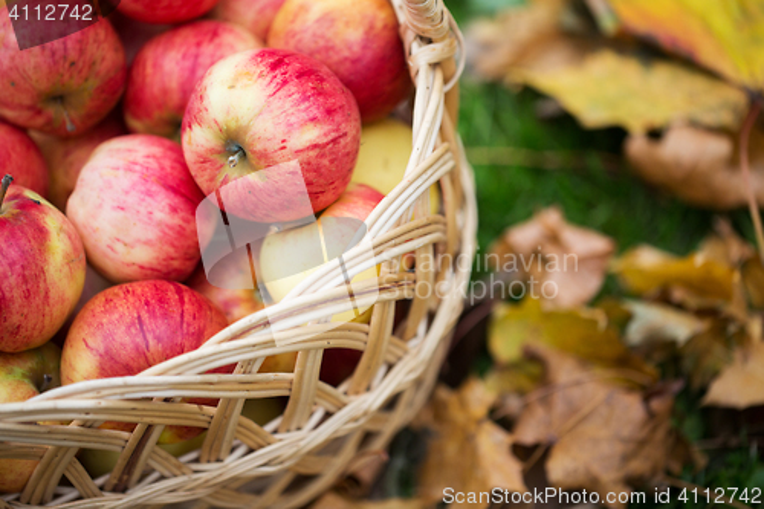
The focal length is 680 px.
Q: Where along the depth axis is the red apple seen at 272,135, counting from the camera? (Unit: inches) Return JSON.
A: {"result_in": 10.1}
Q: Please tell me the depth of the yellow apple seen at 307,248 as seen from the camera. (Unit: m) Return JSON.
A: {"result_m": 0.271}
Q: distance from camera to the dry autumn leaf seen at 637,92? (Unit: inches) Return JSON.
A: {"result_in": 17.3}
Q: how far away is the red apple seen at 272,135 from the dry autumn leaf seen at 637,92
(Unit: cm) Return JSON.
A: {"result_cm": 28.2}
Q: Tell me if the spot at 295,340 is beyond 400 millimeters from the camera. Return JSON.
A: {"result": false}
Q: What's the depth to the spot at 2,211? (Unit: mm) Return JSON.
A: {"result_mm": 259}
